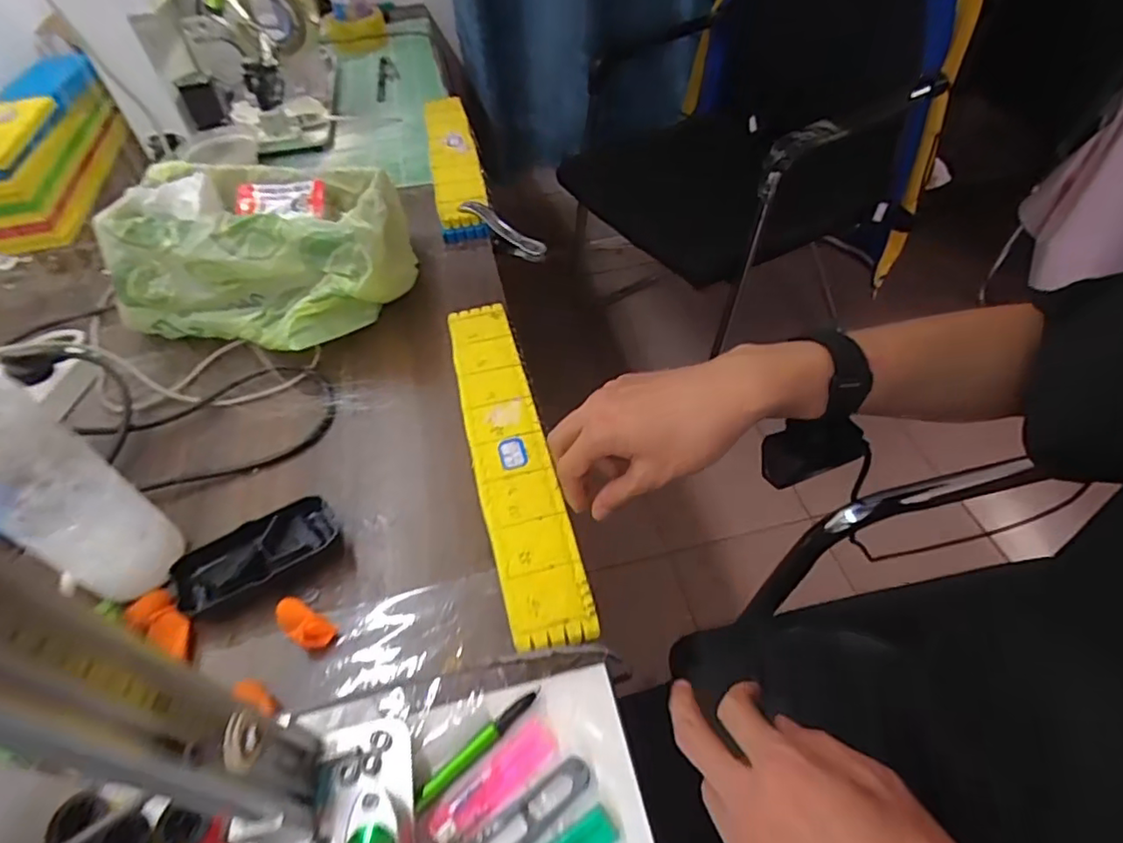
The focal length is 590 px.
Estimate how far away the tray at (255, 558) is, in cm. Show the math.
Opposite edges: (175, 598), (334, 514)
True size parallel to the image plane ≈ 13.1 cm
Size in the image = √((334 - 175)² + (598 - 514)²) = 180 px
Depth = focal length × true size / size in the image = 590 × 13.1 / 180 = 42.9 cm
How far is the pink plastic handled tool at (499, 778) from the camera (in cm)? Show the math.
Opposite edges: (428, 842), (551, 729)
True size parallel to the image plane ≈ 9.5 cm
Size in the image = √((551 - 428)² + (842 - 729)²) = 167 px
Depth = focal length × true size / size in the image = 590 × 9.5 / 167 = 33.6 cm
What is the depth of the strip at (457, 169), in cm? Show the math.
Opposite edges: (438, 100), (472, 240)
True size parallel to the image plane ≈ 19.4 cm
Size in the image = √((472 - 438)² + (240 - 100)²) = 144 px
Depth = focal length × true size / size in the image = 590 × 19.4 / 144 = 79.5 cm
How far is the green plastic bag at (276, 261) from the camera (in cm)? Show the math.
Opposite edges: (98, 249), (417, 259)
True size parallel to the image plane ≈ 32.2 cm
Size in the image = √((417 - 98)² + (259 - 249)²) = 319 px
Depth = focal length × true size / size in the image = 590 × 32.2 / 319 = 59.6 cm
